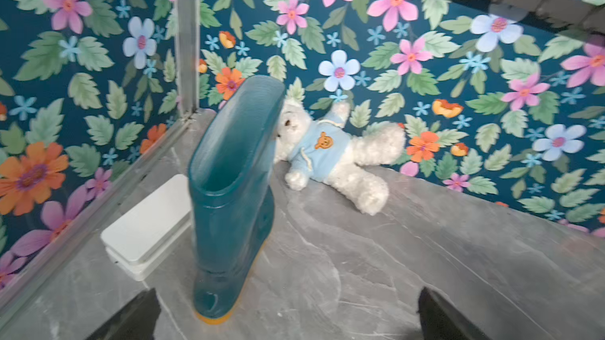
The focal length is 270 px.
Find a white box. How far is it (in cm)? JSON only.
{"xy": [148, 222], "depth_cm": 38.5}
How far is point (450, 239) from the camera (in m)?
0.55
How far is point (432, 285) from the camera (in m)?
0.46
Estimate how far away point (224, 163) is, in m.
0.21
